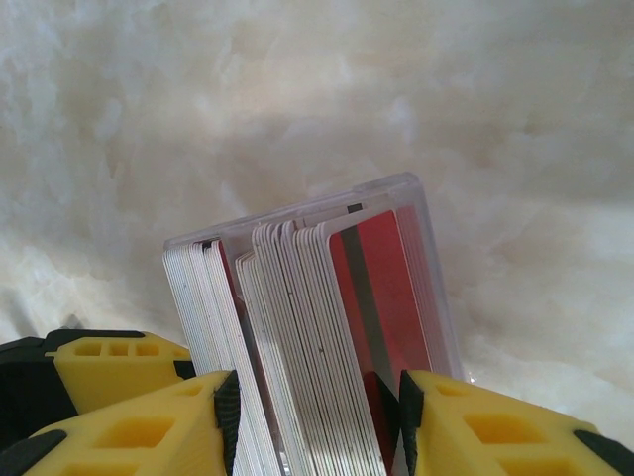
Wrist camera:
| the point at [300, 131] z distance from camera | 164 mm. |
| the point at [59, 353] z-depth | 157 mm. |
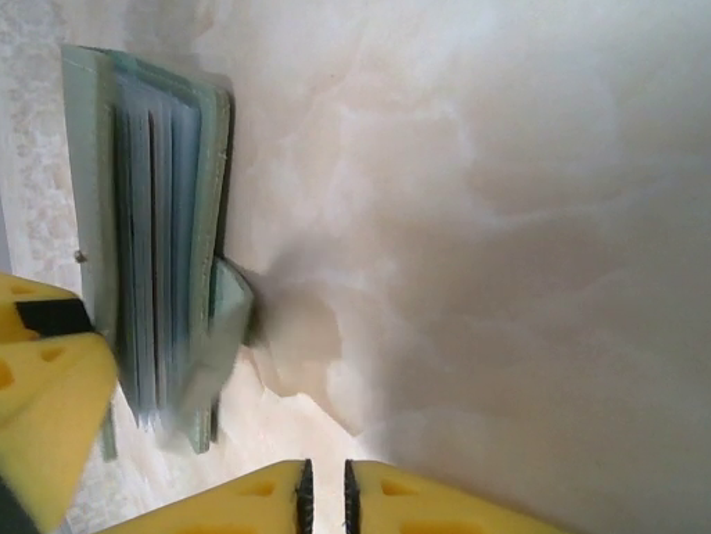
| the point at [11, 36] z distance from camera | 330 mm. |
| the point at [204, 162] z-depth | 118 mm. |
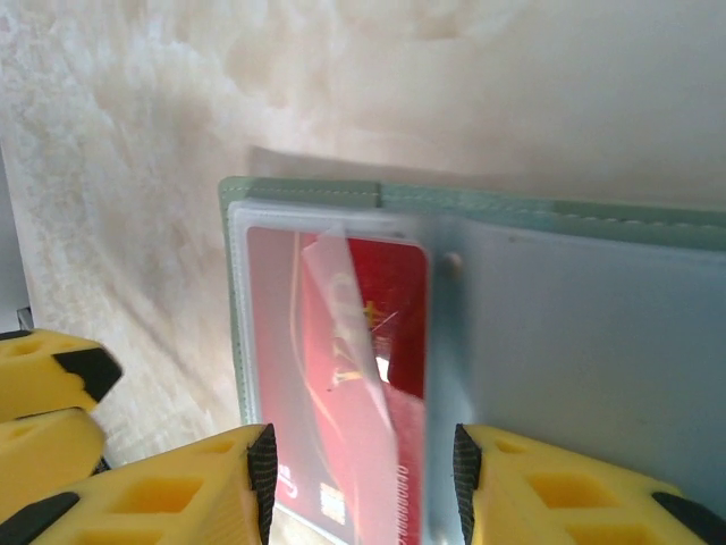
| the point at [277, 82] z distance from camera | 127 mm. |
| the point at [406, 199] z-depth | 104 mm. |
